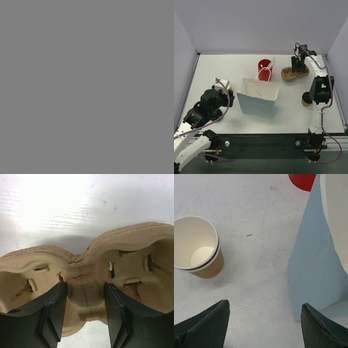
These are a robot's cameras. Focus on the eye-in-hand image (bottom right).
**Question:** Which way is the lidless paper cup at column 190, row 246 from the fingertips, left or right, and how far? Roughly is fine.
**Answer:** Left: 0.15 metres

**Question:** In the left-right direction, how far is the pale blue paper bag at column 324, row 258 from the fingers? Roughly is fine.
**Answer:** Right: 0.05 metres

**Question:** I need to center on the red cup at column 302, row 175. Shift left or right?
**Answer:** Right

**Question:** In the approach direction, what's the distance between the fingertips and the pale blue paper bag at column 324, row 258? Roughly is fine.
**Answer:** 0.03 metres

